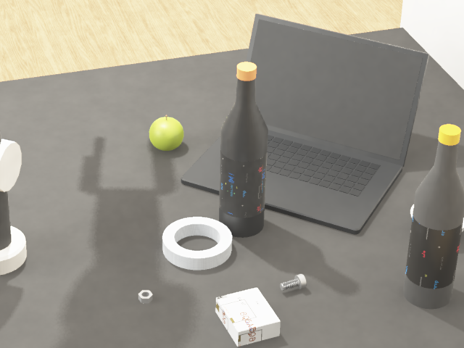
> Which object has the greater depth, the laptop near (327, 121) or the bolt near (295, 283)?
the laptop
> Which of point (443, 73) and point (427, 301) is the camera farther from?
point (443, 73)
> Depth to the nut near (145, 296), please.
1.94 meters
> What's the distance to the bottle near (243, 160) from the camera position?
2.00 meters
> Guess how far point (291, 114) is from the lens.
2.32 meters
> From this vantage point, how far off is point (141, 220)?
2.12 meters
